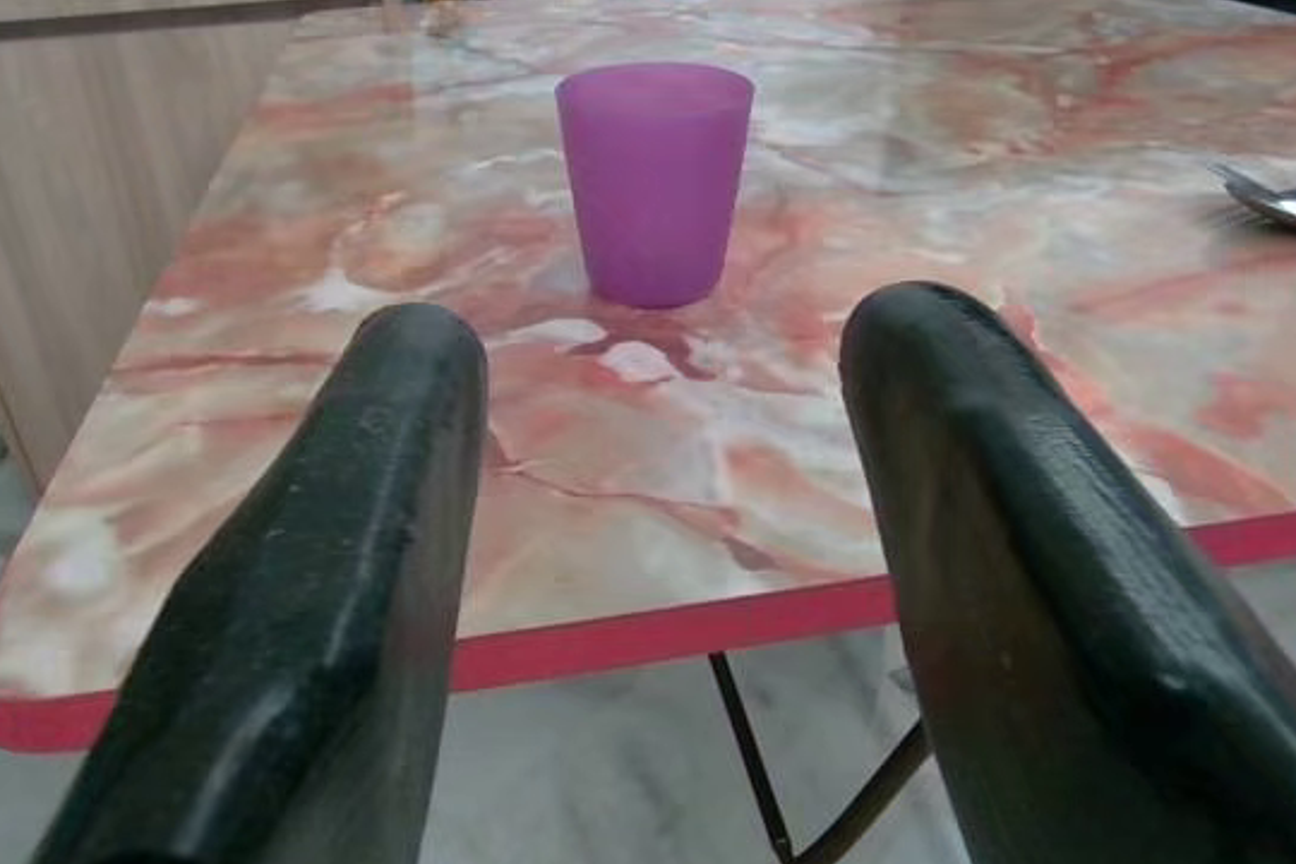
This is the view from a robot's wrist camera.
A ruler laid along the cup at pixel 685,166 would read about 100 millimetres.
A grasp on the cup at pixel 685,166 requires a jaw opening of about 63 millimetres.
From the lens, the cup at pixel 685,166 is about 348 millimetres away.
